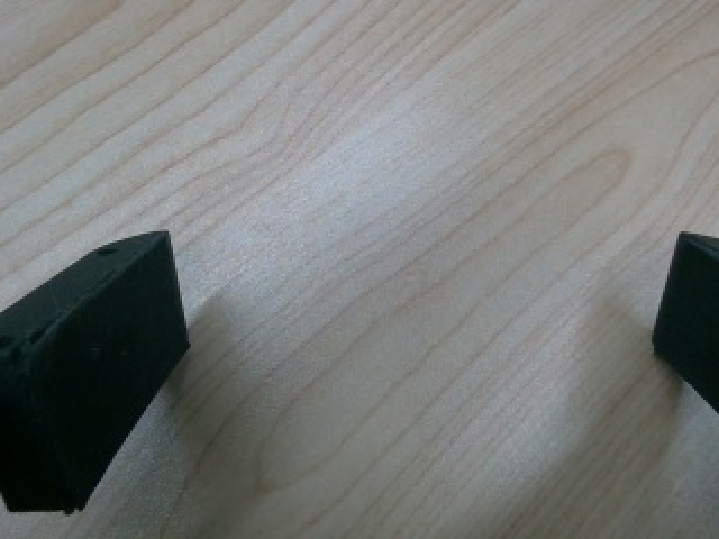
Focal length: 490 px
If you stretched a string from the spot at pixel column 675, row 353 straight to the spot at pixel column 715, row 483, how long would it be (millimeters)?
Approx. 24 mm.
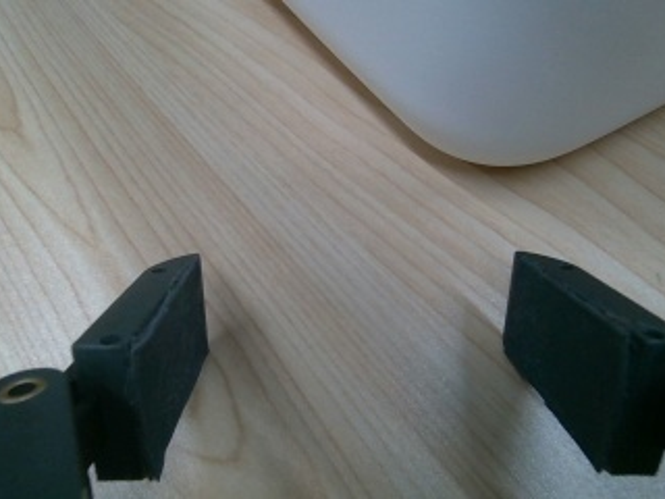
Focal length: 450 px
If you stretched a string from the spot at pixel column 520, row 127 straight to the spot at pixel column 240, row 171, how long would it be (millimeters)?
Approx. 76 mm.
